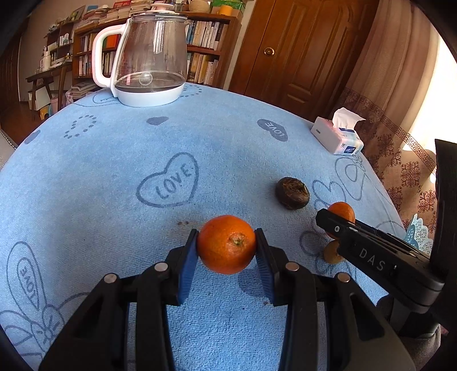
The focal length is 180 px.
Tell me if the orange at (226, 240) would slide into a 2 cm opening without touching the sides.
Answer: Nope.
